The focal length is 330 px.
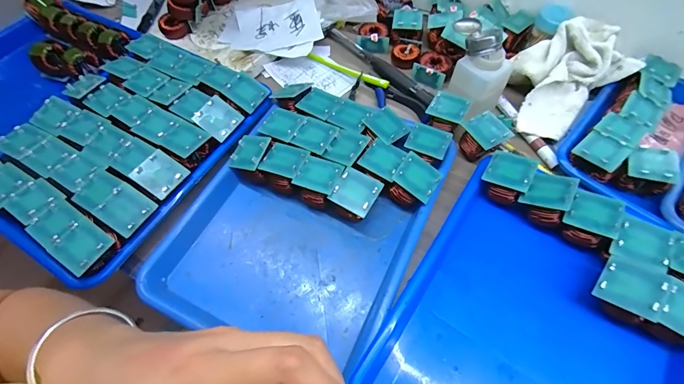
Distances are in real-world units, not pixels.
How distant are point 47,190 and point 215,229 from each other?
0.188m

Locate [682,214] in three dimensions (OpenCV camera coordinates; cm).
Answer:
(37.7, 2.5, 36.7)

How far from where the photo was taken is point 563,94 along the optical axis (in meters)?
0.457

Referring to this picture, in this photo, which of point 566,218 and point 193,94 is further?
point 193,94

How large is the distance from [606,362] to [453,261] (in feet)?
0.523

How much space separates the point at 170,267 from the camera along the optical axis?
361 mm

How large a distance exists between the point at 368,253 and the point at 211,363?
0.248 metres

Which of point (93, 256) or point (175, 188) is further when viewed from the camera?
point (175, 188)

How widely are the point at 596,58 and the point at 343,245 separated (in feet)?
1.347

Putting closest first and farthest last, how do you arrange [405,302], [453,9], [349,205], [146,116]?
[405,302] → [349,205] → [146,116] → [453,9]

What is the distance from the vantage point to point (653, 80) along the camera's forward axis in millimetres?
435

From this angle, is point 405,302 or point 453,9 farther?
point 453,9

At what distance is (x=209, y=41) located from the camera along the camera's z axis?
53.6 cm

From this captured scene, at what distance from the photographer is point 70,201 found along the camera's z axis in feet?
1.208

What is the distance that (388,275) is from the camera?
357 mm

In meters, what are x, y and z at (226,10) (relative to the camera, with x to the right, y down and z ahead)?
(-0.201, -0.317, 0.577)

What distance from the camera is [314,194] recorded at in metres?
0.375

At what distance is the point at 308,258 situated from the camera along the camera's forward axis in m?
0.372

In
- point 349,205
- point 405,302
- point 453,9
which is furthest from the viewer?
point 453,9

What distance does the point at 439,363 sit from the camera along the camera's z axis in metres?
0.310

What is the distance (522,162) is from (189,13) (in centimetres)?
52.8

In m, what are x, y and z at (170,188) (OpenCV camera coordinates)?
(-0.195, -0.004, 0.377)

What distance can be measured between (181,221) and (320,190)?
0.160 metres
